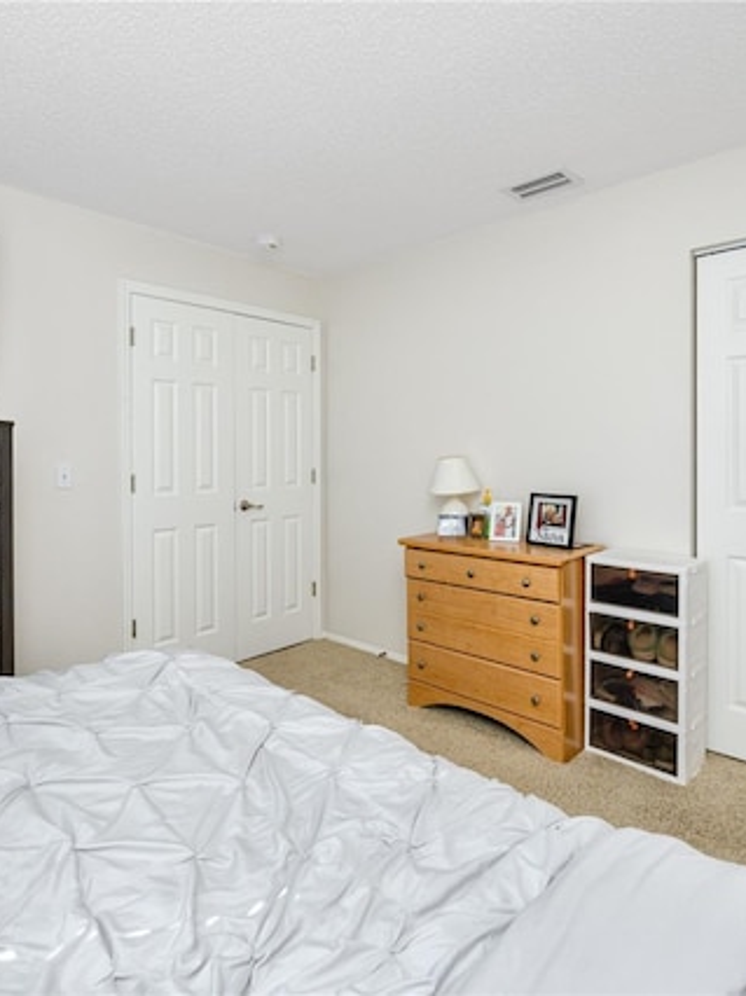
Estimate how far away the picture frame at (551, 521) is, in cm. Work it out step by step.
Edges: (551, 493), (552, 548)
Physical size ≈ 26.0 cm
Size in the image = √((552 - 551)² + (548 - 493)²) = 55 px
Focal length ≈ 610 px
Distance = focal length × physical size / size in the image = 610 × 26.0 / 55 = 288.4 cm
